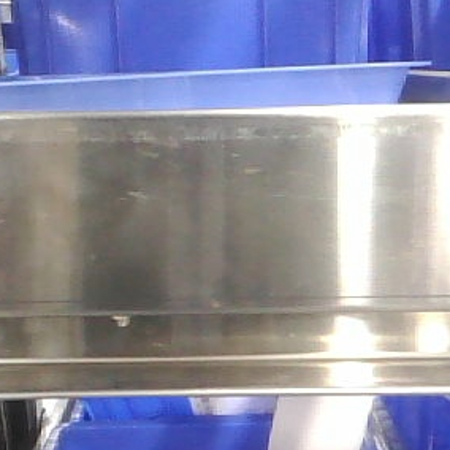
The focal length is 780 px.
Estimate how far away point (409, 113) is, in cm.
25.0
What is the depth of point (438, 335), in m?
0.301
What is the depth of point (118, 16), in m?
0.729
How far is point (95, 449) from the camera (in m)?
0.884
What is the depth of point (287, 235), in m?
0.259
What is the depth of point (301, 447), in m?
0.850
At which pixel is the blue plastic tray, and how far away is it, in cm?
(314, 86), 49.0 cm
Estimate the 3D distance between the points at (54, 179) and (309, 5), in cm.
54.5
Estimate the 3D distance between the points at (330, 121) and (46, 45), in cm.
55.1
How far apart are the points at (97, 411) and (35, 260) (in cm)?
68.3
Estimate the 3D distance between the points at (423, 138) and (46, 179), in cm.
12.3
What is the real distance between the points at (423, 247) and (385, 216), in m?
0.017
